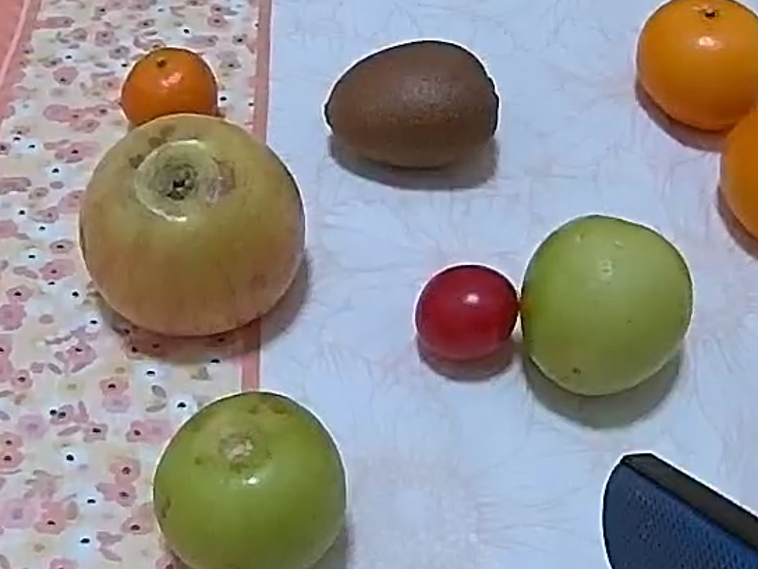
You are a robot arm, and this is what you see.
Turning the photo upside down by flipping it top to bottom, on which side would the green apple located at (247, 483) appear, left or right?
[A] left
[B] right
A

To crop this photo so the green apple is cut out but the kiwi stays in, which side should be trimmed: right or left?
[A] left
[B] right
A

Suppose the gripper picks items starting from the bottom of the frame and working up. Which of the green apple or the kiwi does it pick second?
[A] the green apple
[B] the kiwi
B

